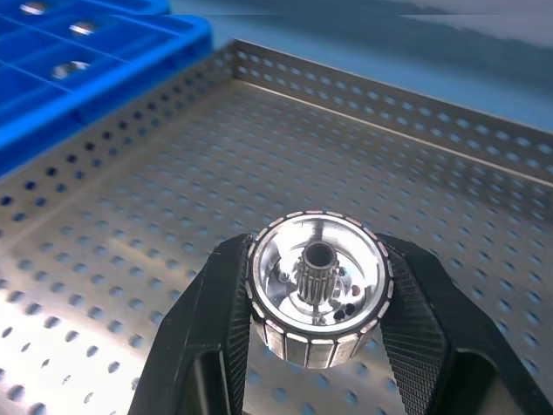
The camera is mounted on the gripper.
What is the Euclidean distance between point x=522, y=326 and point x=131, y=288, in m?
Best guess: 0.241 m.

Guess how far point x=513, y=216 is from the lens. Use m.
Roughly 0.270 m.

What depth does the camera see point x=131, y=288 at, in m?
0.212 m, roughly.

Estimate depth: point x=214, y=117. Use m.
Its depth is about 0.330 m.

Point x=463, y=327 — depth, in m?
The depth is 0.061 m.

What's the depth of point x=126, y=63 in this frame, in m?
The depth is 0.320 m.

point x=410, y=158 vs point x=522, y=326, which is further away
Looks like point x=410, y=158.

